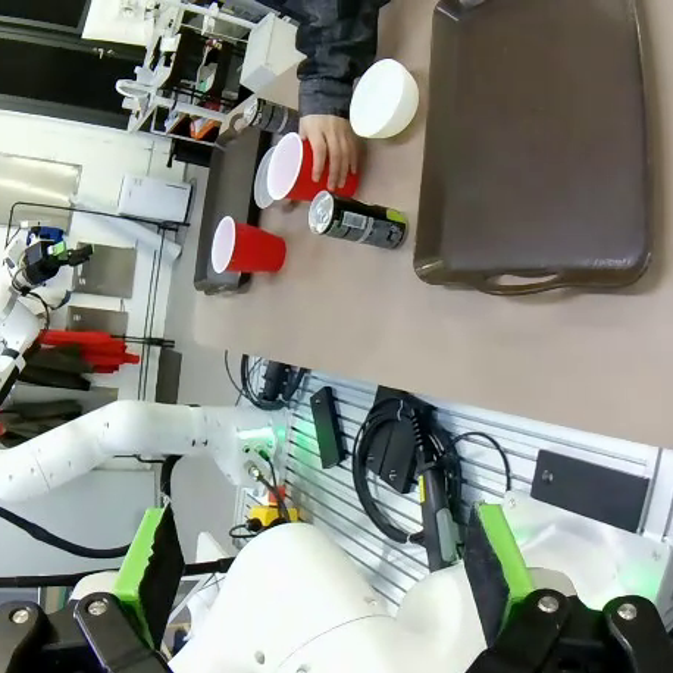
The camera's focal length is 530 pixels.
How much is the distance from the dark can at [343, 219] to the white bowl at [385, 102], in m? 0.178 m
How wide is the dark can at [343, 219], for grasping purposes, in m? 0.048 m
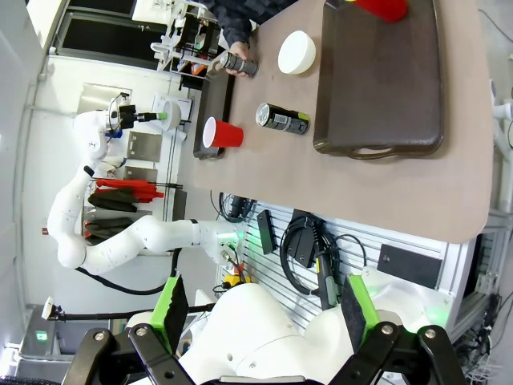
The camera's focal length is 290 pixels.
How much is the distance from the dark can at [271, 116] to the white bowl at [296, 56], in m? 0.173 m
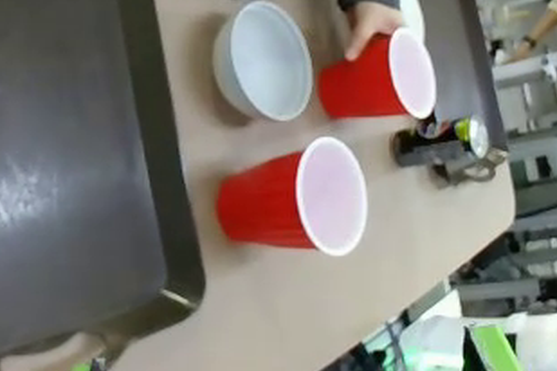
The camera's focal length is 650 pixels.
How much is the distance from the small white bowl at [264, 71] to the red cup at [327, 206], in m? 0.155 m
